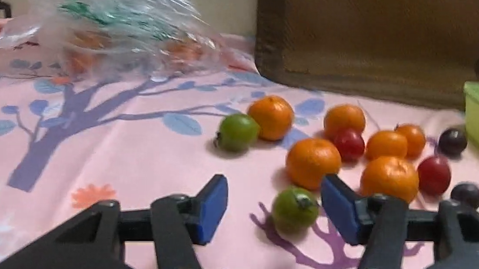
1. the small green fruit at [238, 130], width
I'd estimate 2.9 cm.
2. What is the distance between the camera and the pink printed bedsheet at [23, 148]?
It's 18.9 cm away.
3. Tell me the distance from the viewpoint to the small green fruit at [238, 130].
Estimated at 23.6 cm.
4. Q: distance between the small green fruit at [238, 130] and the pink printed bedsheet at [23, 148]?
It comes to 17.3 cm.
